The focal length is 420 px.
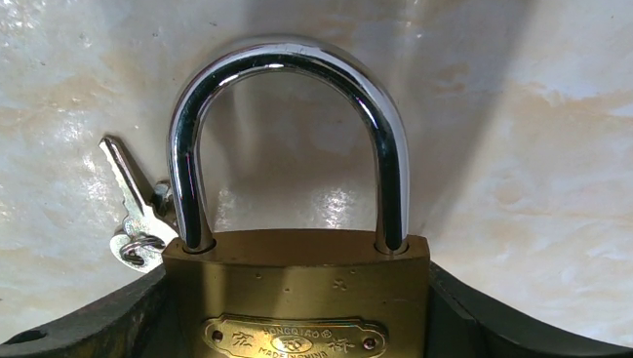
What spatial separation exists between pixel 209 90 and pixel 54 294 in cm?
13.4

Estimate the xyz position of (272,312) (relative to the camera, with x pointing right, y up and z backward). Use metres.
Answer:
(-0.011, -0.033, -0.103)

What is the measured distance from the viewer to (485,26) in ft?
0.294

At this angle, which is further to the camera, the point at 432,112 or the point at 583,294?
the point at 583,294

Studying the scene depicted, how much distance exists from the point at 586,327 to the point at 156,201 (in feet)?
0.690

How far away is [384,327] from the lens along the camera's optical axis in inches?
4.07

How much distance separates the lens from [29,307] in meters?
0.181

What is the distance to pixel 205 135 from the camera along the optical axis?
0.362 feet

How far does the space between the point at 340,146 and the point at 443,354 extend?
5.7cm

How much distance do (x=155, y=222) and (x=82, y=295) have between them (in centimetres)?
7.2

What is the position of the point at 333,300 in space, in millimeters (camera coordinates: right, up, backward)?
(4, -29, -101)

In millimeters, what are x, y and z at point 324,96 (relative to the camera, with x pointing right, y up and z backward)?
(2, 20, -102)

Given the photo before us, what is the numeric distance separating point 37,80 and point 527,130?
121 millimetres

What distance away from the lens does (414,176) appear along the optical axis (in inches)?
4.83

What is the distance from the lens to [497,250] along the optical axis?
0.152 metres

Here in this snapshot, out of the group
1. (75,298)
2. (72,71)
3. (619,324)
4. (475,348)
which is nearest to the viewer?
(475,348)

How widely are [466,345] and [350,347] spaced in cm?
3.4

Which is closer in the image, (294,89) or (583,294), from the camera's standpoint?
(294,89)

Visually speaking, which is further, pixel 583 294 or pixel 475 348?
pixel 583 294

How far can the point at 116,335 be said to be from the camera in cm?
7.4

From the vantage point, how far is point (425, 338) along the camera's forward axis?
0.107 metres

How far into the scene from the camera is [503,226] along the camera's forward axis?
14.2cm

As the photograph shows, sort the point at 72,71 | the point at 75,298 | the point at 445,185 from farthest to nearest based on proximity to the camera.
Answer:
the point at 75,298, the point at 445,185, the point at 72,71
